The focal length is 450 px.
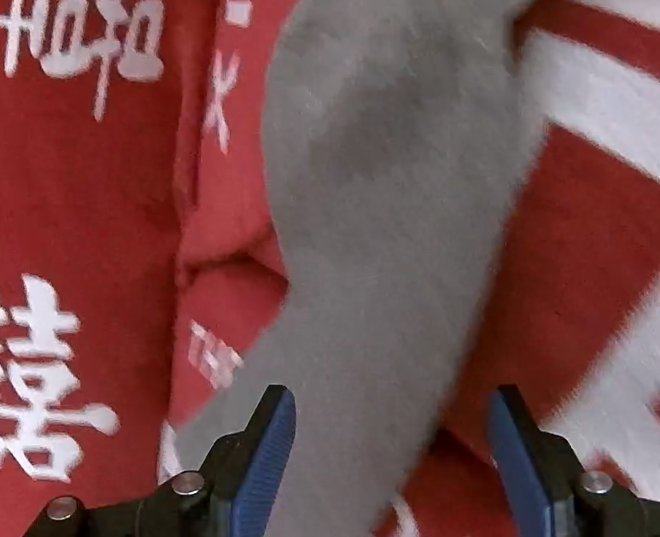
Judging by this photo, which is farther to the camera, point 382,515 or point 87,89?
point 87,89

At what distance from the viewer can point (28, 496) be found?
333 millimetres

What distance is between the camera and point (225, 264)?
32.4 cm

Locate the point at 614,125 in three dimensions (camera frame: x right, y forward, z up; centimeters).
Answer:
(6.7, 8.9, 3.5)

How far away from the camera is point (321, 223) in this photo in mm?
178

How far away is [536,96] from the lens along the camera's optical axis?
4.09 inches

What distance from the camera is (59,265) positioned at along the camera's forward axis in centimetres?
32.0

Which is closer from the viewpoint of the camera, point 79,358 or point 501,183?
point 501,183

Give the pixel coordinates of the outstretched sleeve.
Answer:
(393,135)

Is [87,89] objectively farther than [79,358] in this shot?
No

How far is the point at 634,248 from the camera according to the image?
0.296 ft

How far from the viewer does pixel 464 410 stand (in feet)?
0.457

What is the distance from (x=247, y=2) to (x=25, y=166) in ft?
0.668

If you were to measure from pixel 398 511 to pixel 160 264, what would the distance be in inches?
11.17

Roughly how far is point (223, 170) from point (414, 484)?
0.709ft

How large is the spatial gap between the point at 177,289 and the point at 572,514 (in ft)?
1.168

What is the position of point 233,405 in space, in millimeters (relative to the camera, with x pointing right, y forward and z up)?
(-58, 255, -80)

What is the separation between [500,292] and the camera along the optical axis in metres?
0.124
